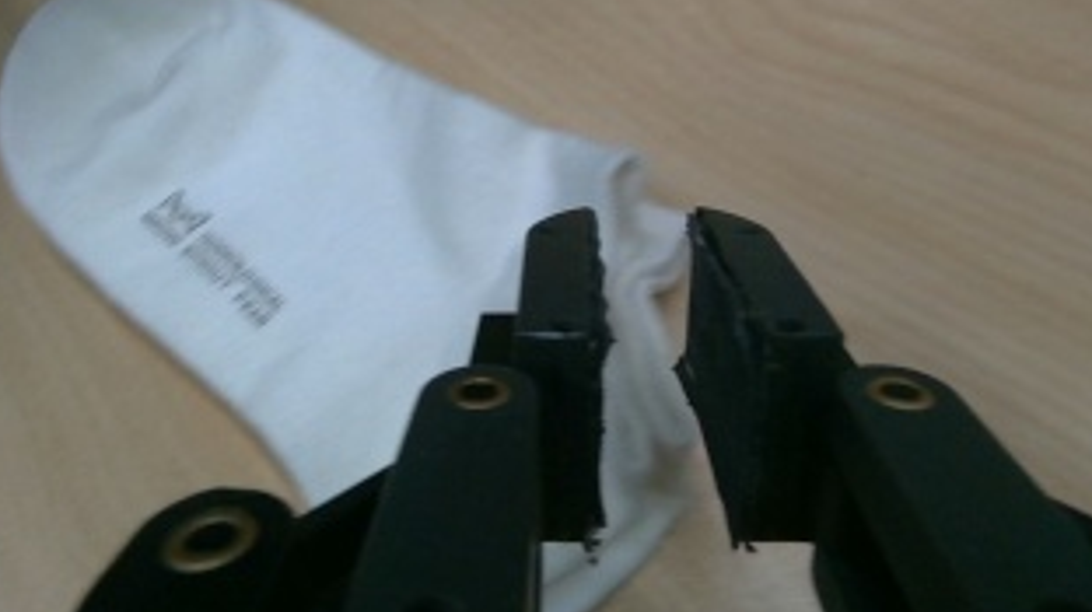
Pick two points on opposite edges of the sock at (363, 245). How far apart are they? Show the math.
True size ≈ 8.6 cm
Edge pixels: (262, 437), (447, 88)
Apparent size = √((447 - 262)² + (437 - 88)²) = 395 px
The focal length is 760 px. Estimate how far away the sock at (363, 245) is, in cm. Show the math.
Depth = focal length · true size / apparent size = 760 · 8.6 / 395 = 16.5 cm
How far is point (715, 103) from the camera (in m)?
0.187
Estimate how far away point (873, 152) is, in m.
0.176
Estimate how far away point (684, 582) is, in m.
0.127
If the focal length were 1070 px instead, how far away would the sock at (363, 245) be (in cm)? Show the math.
Depth = focal length · true size / apparent size = 1070 · 8.6 / 395 = 23.3 cm
